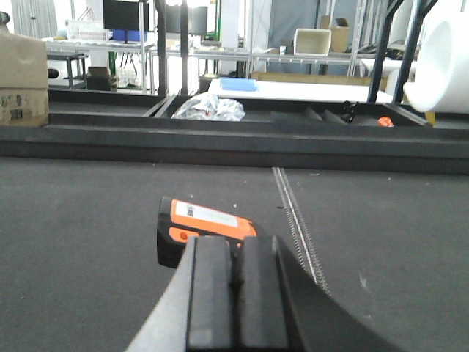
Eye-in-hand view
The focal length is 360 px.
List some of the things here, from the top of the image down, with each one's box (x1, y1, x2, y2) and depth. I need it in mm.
- white plastic roll: [404, 12, 469, 113], 1391 mm
- cardboard box: [0, 33, 48, 126], 981 mm
- clear plastic bag: [171, 92, 245, 122], 1632 mm
- orange object: [377, 117, 394, 127], 1677 mm
- orange and black device: [157, 197, 258, 268], 296 mm
- orange object: [171, 199, 256, 241], 304 mm

